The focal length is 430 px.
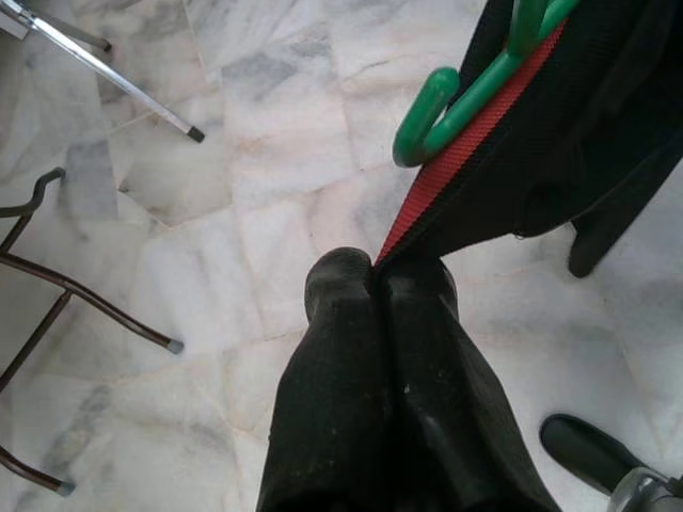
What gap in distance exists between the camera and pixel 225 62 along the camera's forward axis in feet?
3.00

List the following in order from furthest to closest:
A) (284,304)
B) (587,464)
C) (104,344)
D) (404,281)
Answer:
1. (104,344)
2. (284,304)
3. (587,464)
4. (404,281)

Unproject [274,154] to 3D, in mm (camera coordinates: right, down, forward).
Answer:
(-129, -206, 831)

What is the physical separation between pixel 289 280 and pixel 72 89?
0.81 meters

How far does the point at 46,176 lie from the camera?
3.169 feet

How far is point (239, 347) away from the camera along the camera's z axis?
0.80 m

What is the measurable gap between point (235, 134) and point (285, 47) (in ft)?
0.67

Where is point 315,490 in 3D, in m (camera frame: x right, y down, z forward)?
(-0.004, 0.035, 0.065)

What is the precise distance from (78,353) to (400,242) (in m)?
1.05

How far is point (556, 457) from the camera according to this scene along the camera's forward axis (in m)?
0.56

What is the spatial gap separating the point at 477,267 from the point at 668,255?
0.818ft

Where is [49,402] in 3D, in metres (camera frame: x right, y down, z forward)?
(-0.641, 0.313, 0.938)

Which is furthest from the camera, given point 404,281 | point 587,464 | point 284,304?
point 284,304

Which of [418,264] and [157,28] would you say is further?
[157,28]

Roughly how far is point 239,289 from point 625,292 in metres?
0.63

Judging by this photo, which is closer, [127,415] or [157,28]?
[127,415]

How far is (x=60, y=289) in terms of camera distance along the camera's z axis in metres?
0.95

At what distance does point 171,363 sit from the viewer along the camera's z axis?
33.13 inches

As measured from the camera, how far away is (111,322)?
90.6cm

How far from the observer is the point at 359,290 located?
7.7cm

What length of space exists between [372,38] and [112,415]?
907 mm

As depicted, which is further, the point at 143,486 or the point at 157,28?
the point at 157,28

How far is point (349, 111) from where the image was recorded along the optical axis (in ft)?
2.59
